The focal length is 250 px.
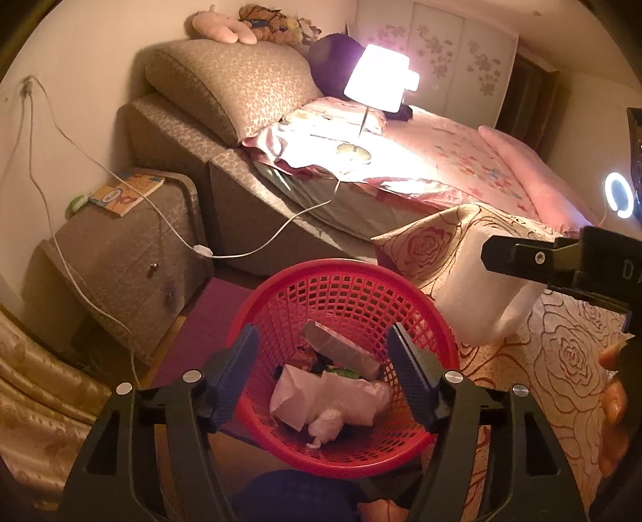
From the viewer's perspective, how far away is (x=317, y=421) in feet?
0.697

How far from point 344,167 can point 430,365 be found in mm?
656

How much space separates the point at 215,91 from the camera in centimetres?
54.9

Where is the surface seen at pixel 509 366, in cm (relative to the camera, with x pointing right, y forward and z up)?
(13.7, 13.1, -7.2)

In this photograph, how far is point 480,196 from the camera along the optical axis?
652 millimetres

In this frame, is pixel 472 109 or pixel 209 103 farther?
pixel 472 109

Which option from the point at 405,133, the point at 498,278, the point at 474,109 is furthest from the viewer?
the point at 474,109

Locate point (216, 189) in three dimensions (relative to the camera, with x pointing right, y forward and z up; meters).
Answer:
(-0.306, 0.655, 0.227)

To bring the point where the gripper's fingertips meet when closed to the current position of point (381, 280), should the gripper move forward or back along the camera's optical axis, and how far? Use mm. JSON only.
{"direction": "forward", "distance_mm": 130}

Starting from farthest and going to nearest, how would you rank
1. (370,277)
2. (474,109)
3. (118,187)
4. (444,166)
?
(474,109) → (444,166) → (118,187) → (370,277)

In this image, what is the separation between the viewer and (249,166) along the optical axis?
2.157ft

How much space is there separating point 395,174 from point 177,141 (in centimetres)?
64.4

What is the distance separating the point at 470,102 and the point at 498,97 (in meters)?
0.456

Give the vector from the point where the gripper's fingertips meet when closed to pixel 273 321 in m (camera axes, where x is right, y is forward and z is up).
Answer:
(-0.048, 0.115, -0.020)

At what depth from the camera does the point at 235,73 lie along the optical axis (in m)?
0.605

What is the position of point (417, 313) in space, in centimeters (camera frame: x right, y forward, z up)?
(10.2, 24.5, -4.9)

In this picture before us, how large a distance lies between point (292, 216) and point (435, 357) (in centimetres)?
61.6

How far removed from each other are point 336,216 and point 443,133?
108.8 centimetres

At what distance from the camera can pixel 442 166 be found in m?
0.759

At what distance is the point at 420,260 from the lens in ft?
1.141

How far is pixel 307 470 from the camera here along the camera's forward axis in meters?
0.130

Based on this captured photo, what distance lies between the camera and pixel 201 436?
5.2 cm

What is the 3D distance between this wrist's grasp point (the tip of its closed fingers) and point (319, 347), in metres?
0.175

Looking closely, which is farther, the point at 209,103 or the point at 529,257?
the point at 209,103

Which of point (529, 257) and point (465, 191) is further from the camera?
point (465, 191)

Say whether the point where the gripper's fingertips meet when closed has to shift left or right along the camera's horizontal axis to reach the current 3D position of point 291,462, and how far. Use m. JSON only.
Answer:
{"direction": "left", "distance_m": 0.020}

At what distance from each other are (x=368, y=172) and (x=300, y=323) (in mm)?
516
